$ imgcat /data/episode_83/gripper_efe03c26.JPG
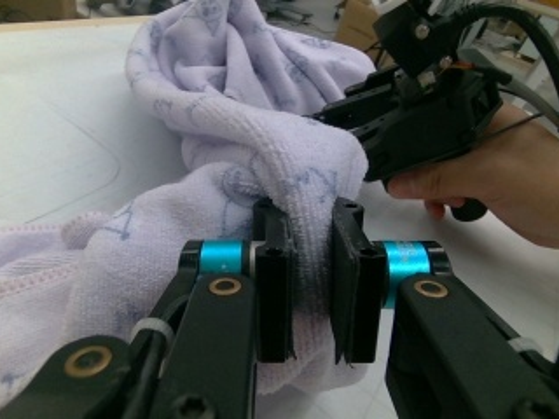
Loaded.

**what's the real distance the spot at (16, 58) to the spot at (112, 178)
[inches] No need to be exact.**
around 7 in

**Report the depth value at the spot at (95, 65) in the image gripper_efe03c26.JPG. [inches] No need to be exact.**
around 13 in

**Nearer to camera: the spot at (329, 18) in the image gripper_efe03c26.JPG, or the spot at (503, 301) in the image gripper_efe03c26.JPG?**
the spot at (503, 301) in the image gripper_efe03c26.JPG

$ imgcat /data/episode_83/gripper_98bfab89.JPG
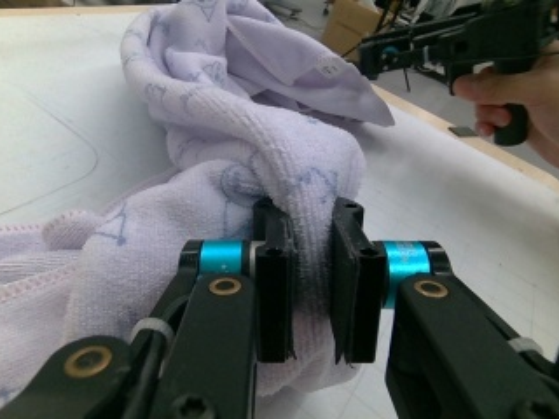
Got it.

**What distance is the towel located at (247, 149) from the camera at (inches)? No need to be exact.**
around 5 in

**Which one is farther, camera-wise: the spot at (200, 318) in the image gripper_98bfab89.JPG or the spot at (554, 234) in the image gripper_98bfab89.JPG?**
the spot at (554, 234) in the image gripper_98bfab89.JPG

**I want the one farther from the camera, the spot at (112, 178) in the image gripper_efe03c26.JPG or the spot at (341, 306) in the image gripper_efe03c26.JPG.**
the spot at (112, 178) in the image gripper_efe03c26.JPG

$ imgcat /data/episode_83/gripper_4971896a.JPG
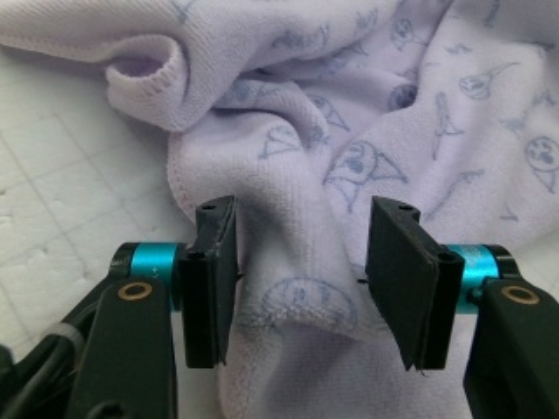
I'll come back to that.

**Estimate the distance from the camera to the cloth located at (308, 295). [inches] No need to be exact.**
around 4 in

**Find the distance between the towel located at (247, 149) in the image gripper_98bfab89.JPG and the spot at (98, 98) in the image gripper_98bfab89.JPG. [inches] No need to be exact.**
around 8 in

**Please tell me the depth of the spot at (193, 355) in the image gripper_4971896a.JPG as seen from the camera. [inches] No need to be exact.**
around 3 in

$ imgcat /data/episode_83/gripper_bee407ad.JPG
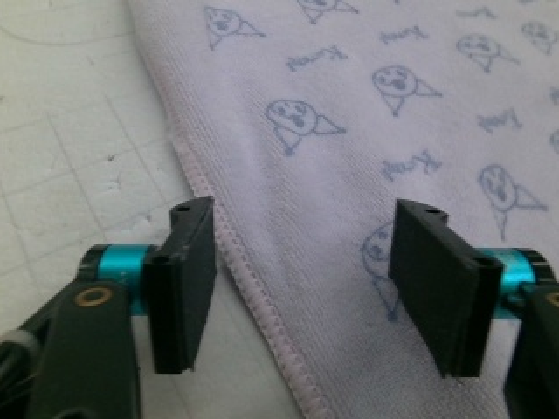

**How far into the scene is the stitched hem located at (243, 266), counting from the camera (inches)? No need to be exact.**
around 4 in

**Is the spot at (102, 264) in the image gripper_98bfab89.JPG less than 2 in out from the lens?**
no

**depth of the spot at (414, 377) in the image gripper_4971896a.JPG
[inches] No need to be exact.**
around 4 in

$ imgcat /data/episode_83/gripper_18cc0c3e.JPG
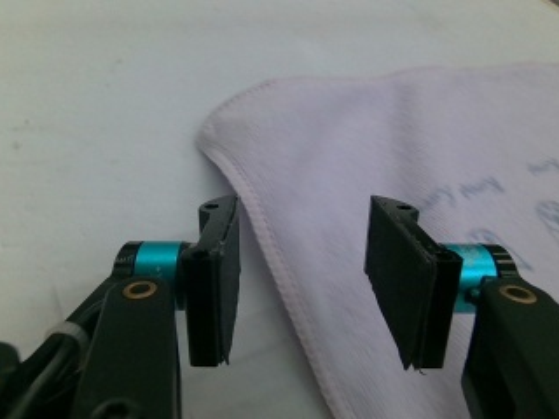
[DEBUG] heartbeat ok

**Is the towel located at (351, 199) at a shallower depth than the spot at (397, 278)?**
no

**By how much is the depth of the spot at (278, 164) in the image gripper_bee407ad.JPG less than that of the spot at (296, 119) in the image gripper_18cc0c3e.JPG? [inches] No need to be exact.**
3 in

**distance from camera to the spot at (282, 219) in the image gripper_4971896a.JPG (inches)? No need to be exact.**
around 4 in

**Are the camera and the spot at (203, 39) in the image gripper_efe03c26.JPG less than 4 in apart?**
no

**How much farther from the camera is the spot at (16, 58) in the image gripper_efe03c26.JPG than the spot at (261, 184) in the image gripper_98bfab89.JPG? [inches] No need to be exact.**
7 in

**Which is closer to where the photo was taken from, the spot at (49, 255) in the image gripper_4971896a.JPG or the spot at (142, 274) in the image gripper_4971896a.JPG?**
the spot at (142, 274) in the image gripper_4971896a.JPG

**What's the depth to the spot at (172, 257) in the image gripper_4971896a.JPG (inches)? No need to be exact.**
around 3 in

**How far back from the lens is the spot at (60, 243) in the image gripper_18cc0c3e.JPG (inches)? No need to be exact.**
around 4 in

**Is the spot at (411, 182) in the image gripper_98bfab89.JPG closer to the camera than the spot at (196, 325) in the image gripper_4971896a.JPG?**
no

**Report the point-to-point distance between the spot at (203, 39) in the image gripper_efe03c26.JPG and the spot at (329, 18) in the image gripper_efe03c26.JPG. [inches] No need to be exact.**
around 149 in

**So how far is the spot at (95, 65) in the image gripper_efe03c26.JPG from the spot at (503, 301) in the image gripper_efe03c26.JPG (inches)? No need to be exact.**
around 14 in

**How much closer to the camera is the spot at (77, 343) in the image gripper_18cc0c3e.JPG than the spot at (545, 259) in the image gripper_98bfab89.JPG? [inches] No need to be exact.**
9 in

